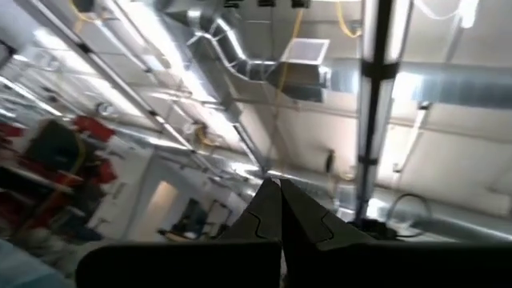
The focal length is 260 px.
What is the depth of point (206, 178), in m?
5.45
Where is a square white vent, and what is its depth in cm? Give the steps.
Position in the image: (306, 50)
Edge pixels: (285, 49), (325, 52)
Size in the image = sqrt((325 - 285)**2 + (52 - 49)**2) = 40 px
Actual size ~ 38.0 cm
Distance = focal length * actual size / size in the image = 260 * 38.0 / 40 = 247.0 cm
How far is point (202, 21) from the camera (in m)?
2.67
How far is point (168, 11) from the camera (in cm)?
272.3
